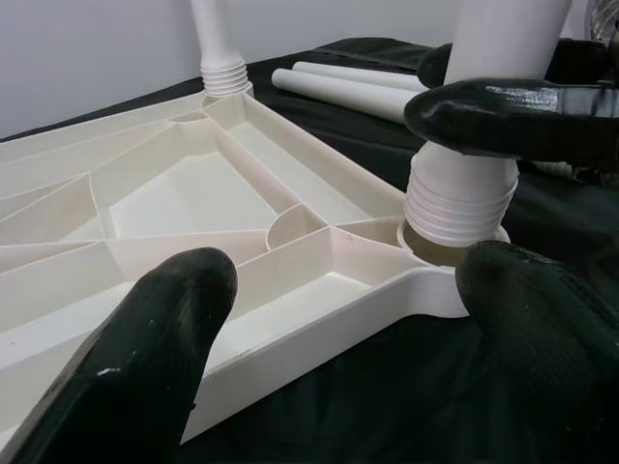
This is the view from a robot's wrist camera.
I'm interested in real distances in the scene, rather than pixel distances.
Based on this photo, what's the distance between pixel 424,209 and pixel 290,341? 0.076 m.
Tell me how much more distant pixel 375,124 is than pixel 290,341. 0.209 m.
How far from the camera would you say pixel 148,382 is? 0.060 m.
dist pixel 132,207 to pixel 148,382? 0.248 m.
